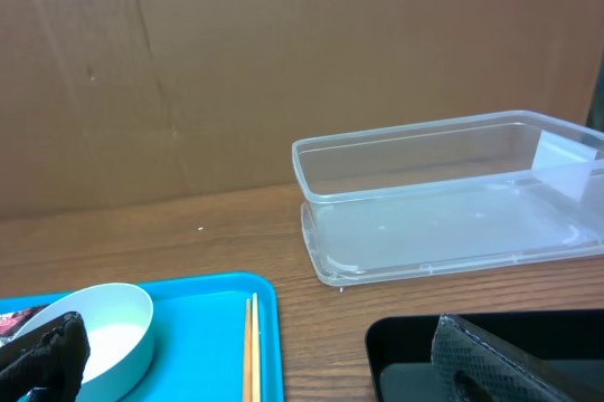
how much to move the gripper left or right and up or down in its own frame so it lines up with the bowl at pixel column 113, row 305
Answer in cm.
14.4 centimetres left, then 17.2 centimetres down

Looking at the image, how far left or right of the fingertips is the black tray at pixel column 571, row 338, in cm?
22.1 centimetres right

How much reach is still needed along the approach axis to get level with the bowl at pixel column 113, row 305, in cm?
20.8 centimetres

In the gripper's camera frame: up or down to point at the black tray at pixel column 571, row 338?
Down

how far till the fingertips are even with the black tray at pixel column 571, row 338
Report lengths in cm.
12.1 centimetres

